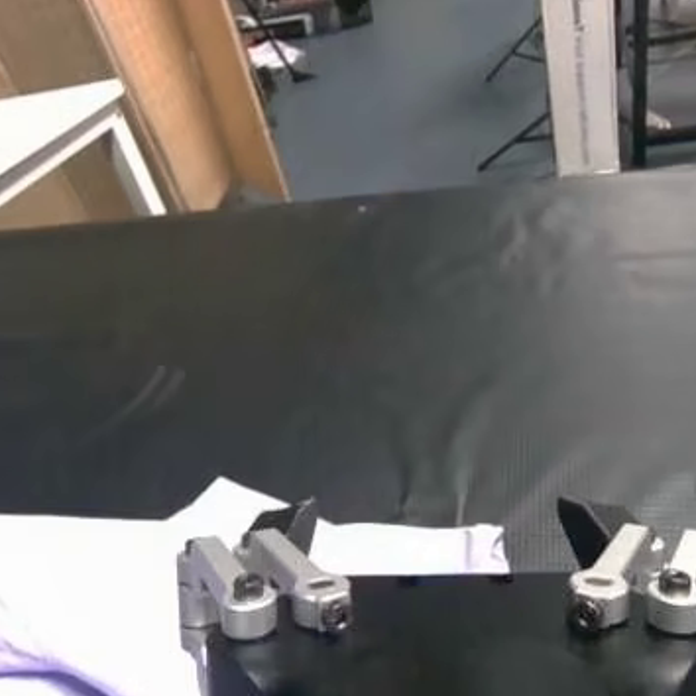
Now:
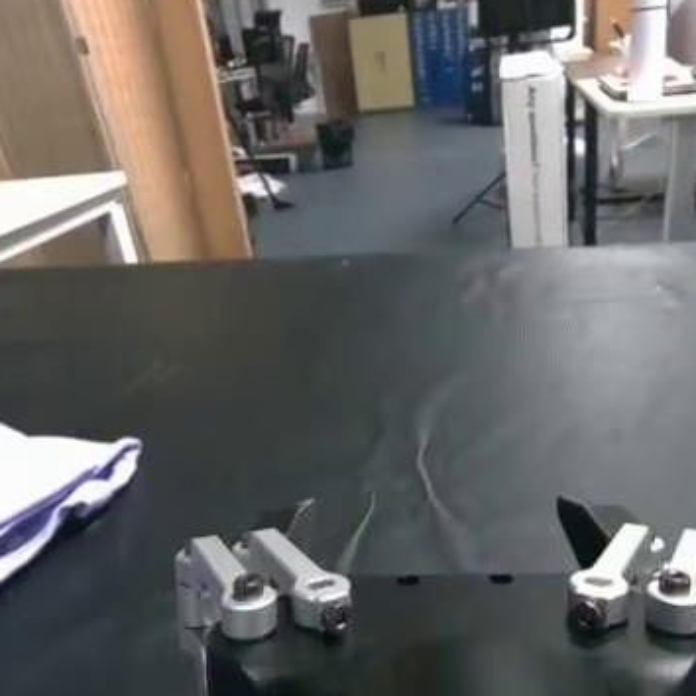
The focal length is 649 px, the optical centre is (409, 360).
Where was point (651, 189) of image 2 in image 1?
out of view
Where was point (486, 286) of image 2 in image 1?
[529, 238]
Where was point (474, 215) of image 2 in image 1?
[511, 68]
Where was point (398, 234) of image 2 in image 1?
[427, 101]
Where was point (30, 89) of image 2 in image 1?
out of view
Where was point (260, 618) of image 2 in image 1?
moved
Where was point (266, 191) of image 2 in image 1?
[282, 62]
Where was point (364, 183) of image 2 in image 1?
[387, 42]
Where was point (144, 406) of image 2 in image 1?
[149, 430]
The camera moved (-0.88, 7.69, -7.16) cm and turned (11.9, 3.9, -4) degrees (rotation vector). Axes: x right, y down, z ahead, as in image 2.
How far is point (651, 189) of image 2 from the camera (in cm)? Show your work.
Match in image 1: out of view, so can't triangulate
Estimated depth ~ 339.3 cm
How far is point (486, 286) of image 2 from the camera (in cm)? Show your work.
Match in image 1: (529, 238)
Lens distortion: small
With the camera's turn undone = (529, 238) rotated by (-11.9, -3.9, 4) degrees = (486, 382)
Disparity in y = 382 - 286 = 96 px
Pixels from centre = 382 - 360 = 22 px
Depth = (focal length * move down - pixels from centre * move ahead) / disparity = (649 * 7.69 - 22 * (-7.16)) / 96 = (4990.81 - (-157.52)) / 96 = 5148.33 / 96 = 53.6 cm
